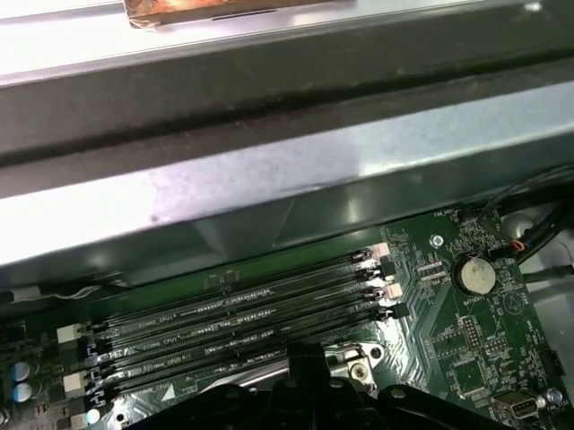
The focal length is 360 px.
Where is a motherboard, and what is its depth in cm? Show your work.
Position in the image: (421, 287)
Edges: (23, 318), (537, 318)
Size in pixels = 537 - 23 = 514 px
Real size ≈ 26.6 cm
Depth = focal length × real size / size in pixels = 360 × 26.6 / 514 = 18.6 cm
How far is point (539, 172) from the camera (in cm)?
16.8
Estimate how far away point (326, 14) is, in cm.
24.5
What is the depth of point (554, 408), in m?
0.185
